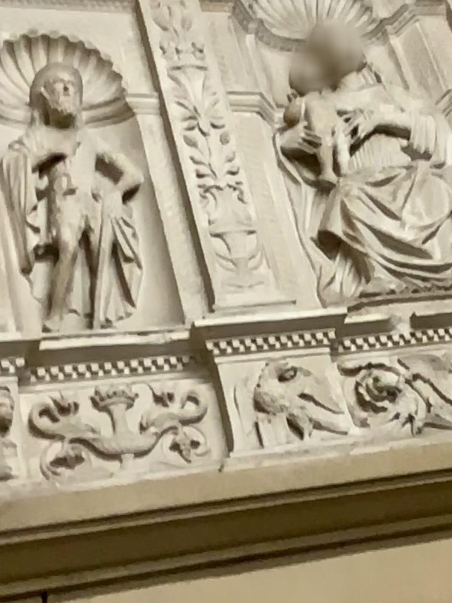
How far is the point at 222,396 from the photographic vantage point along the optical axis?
2.11 m

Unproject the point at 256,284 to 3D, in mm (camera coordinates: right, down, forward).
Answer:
(59, -34, 2294)

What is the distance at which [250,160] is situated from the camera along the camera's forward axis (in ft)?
8.13

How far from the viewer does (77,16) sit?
104 inches

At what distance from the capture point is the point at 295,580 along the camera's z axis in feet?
6.28

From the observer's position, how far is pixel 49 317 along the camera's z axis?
219 cm

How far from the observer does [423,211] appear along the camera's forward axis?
8.17 ft

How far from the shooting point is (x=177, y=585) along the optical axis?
1872 millimetres

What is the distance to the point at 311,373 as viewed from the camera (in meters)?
2.18

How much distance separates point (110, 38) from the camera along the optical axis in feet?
8.55
